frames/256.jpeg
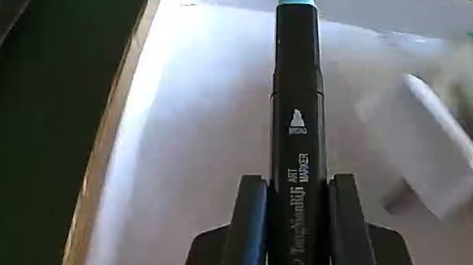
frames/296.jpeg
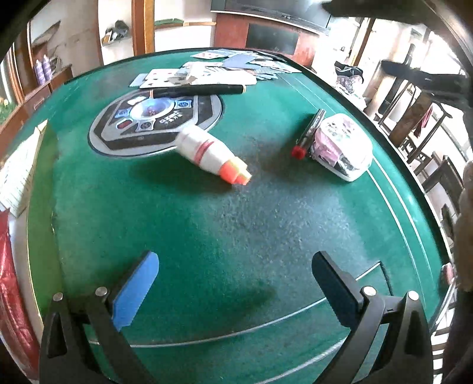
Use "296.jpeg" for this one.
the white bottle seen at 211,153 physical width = 0.028 m.
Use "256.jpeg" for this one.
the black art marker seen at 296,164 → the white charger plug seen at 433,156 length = 0.063 m.
